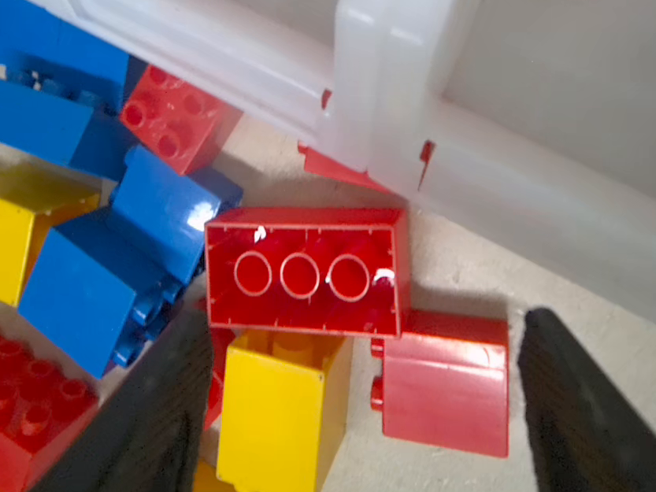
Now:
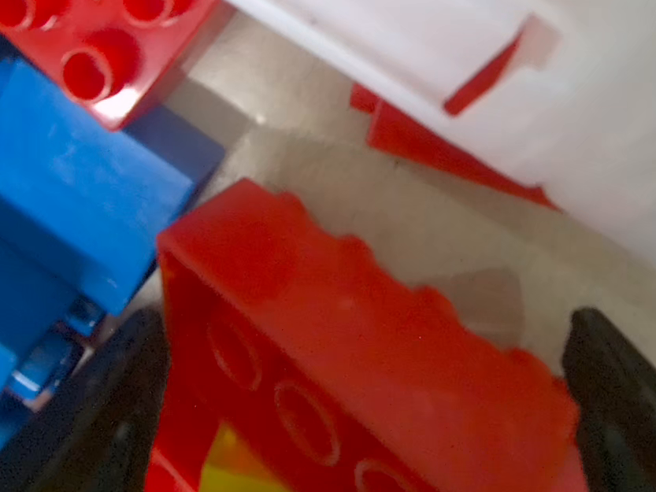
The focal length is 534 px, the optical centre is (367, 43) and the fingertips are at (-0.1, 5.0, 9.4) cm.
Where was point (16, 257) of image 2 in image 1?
[136, 252]
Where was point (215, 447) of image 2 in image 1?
[235, 341]
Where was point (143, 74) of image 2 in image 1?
[195, 142]
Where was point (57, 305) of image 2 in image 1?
[156, 276]
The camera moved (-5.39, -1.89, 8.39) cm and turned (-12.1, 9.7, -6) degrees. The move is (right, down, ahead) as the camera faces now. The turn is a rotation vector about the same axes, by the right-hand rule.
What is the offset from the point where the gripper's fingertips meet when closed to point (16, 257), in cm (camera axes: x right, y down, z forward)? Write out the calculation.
Match in image 1: (136, 252)
Lens distortion: small
Corrected for the turn = (136, 252) rotated by (12.1, -9.7, 6) degrees = (20, 113)
Disparity in y = 113 − 257 = -144 px
Pixels from centre = 113 − 43 = 70 px
Depth = (focal length × move down − pixels from centre × move ahead) ÷ disparity = (534 × (-1.89) − 70 × 8.39) ÷ (-144) = (-1009.26 − 587.3) ÷ (-144) = -1596.56 ÷ (-144) = 11.1 cm
Right of the camera ≈ -7.3 cm
Down from the camera ≈ 4.2 cm
From the fingertips = (right, down, depth) − fingertips = (-7.3, 4.2, 11.1) − (-0.1, 5.0, 9.4) = (-7.2, -0.8, 1.7) cm
Would the fingertips close on that exact spot? no
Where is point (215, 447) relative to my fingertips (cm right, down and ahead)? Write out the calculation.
Match in image 1: (235, 341)
Lens distortion: small
Corrected for the turn = (235, 341) rotated by (12.1, -9.7, 6) degrees = (126, 201)
Disparity in y = 201 − 447 = -246 px
Pixels from centre = 201 − 43 = 158 px
Depth = (focal length × move down − pixels from centre × move ahead) ÷ disparity = (534 × (-1.89) − 158 × 8.39) ÷ (-246) = (-1009.26 − 1325.62) ÷ (-246) = -2334.88 ÷ (-246) = 9.5 cm
Right of the camera ≈ -2.7 cm
Down from the camera ≈ 6.8 cm
From the fingertips = (right, down, depth) − fingertips = (-2.7, 6.8, 9.5) − (-0.1, 5.0, 9.4) = (-2.6, 1.8, 0.1) cm
Would the fingertips close on that exact spot? maybe
